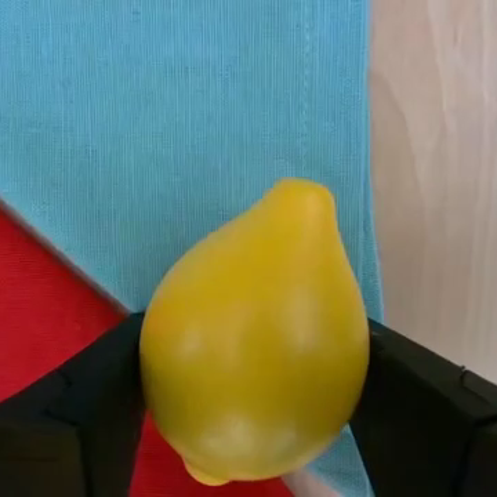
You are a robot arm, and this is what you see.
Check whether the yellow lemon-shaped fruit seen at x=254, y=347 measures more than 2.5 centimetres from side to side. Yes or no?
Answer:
Yes.
